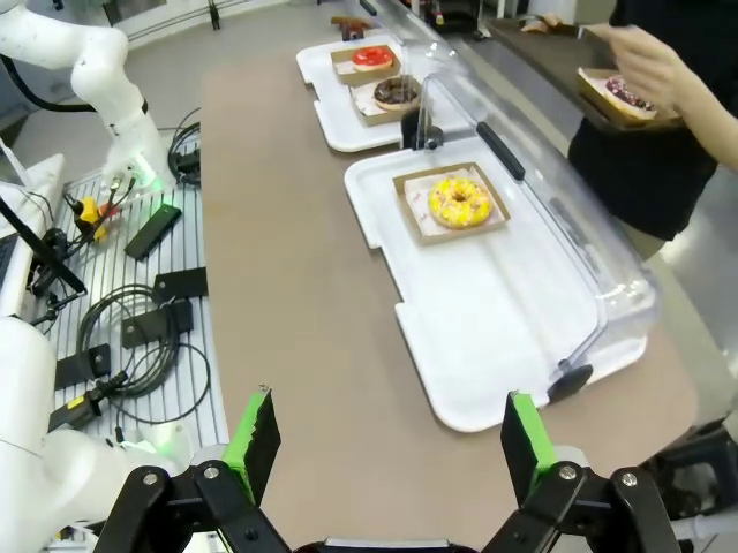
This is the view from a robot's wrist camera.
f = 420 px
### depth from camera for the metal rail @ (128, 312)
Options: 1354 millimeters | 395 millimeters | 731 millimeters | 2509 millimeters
731 millimeters

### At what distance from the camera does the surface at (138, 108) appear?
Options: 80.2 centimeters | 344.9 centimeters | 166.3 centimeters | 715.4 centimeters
80.2 centimeters

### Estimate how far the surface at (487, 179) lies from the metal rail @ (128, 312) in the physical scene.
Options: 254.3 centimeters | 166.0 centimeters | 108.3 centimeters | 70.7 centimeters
70.7 centimeters

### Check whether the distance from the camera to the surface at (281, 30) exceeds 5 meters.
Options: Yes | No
No

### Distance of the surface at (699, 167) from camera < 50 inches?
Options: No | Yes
Yes

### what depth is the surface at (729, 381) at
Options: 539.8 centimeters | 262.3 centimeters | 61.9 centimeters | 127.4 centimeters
127.4 centimeters

